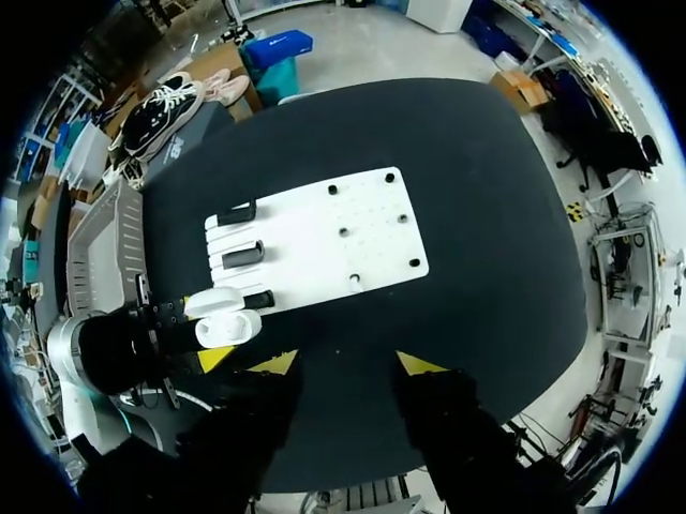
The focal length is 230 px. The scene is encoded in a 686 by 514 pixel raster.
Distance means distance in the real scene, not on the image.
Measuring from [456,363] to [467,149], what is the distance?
35.1 cm

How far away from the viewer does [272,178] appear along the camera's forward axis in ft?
0.99

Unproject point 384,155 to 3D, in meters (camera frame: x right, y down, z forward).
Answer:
(0.054, -0.170, 0.305)

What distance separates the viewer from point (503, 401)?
0.947ft

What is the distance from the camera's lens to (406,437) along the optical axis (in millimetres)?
286

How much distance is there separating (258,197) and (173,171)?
8.63 inches

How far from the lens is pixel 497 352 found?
29.3cm

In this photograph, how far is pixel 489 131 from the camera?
0.31m

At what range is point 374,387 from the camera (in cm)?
29.1

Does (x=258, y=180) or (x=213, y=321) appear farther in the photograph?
(x=258, y=180)

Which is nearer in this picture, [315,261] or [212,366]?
[212,366]

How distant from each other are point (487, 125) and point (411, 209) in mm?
270

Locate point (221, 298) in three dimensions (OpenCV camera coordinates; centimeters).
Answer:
(-8.4, 1.9, 13.2)

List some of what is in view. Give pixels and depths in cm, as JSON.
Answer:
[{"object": "board", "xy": [321, 240], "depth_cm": 29.1}, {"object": "case", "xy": [226, 321], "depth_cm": 14.2}]

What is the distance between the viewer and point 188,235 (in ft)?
0.98

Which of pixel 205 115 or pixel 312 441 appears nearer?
pixel 312 441

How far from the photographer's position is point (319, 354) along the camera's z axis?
0.29 metres

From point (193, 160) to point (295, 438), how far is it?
1.688 feet
